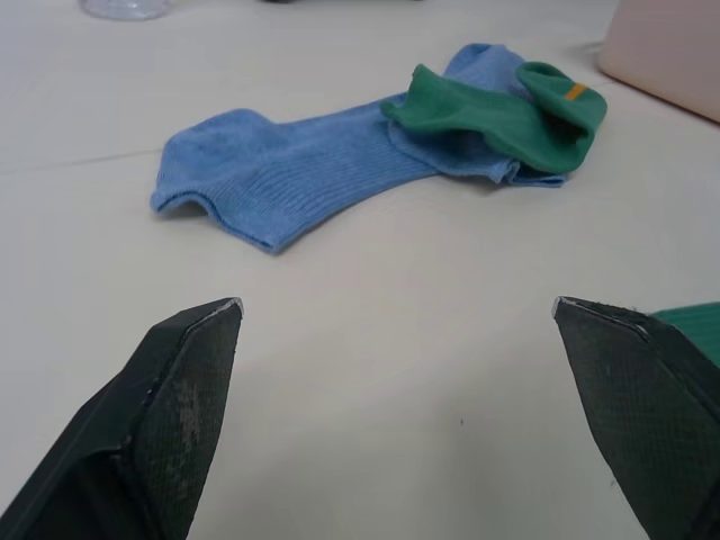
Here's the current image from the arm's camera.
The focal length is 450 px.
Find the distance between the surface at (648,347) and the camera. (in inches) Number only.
2.7
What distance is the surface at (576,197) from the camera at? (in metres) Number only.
0.234
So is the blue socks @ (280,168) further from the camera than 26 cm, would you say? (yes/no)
no
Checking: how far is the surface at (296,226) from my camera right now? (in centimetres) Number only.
18.0
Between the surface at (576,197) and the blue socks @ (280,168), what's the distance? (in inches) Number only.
6.1
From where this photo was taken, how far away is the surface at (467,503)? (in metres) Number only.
0.116
